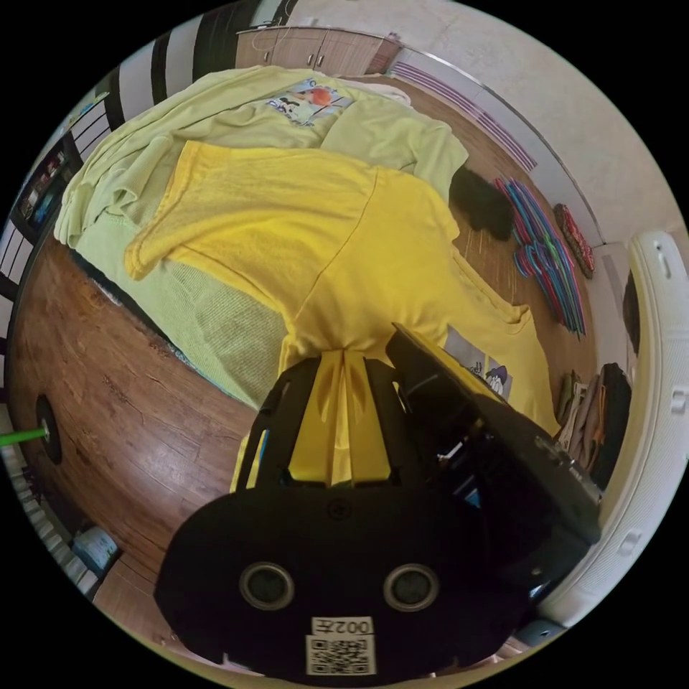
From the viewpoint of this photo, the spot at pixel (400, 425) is 77 mm away.
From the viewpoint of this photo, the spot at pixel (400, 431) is 74 mm away.
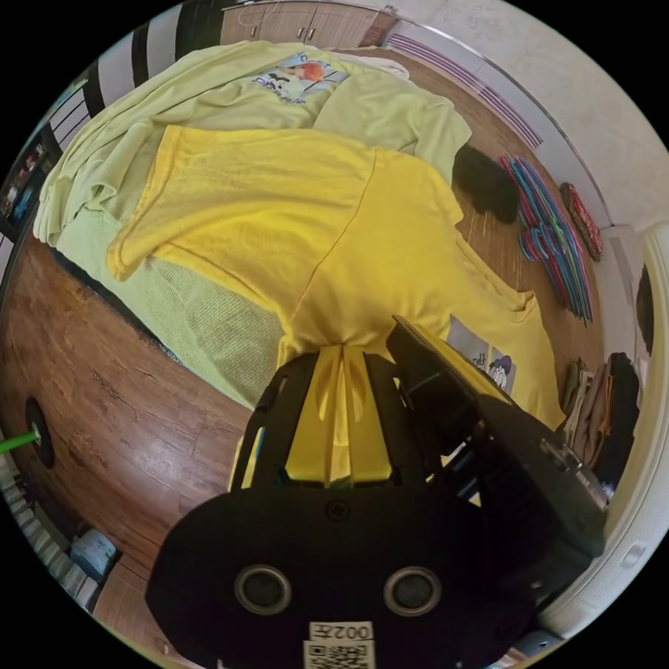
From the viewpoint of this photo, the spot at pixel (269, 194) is 142 mm away.
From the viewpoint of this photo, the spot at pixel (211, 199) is 132 mm away.
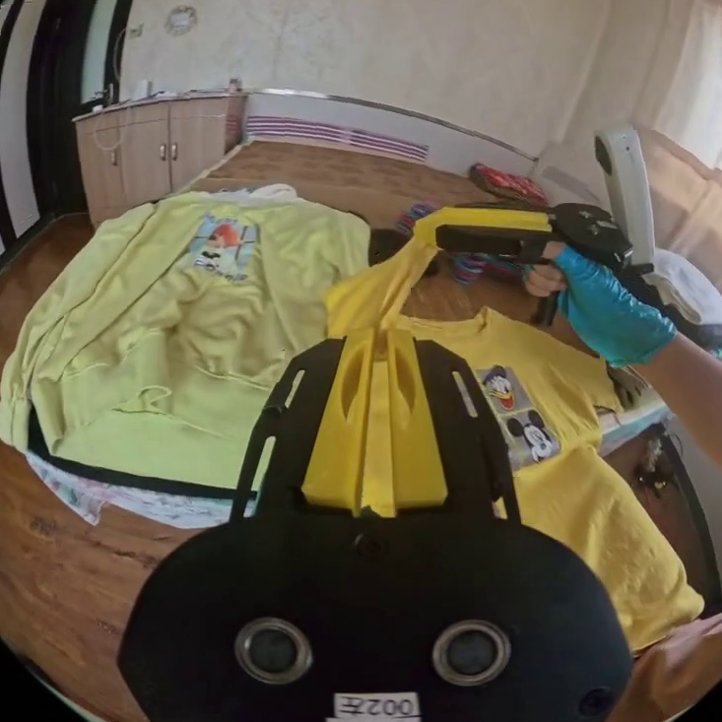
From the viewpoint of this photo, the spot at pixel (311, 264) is 543 mm away.
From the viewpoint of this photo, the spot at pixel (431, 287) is 695 mm away.
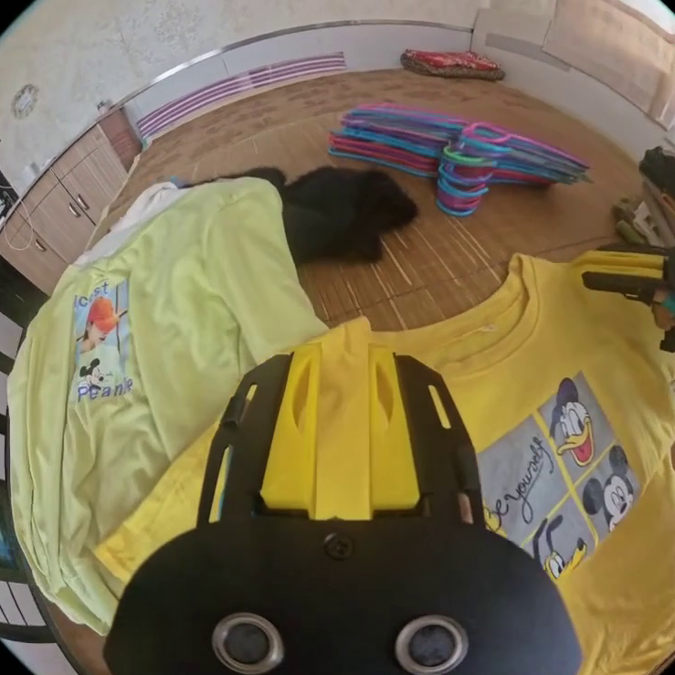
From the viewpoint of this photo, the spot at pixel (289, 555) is 43 mm away.
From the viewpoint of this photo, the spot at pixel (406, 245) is 370 mm away.
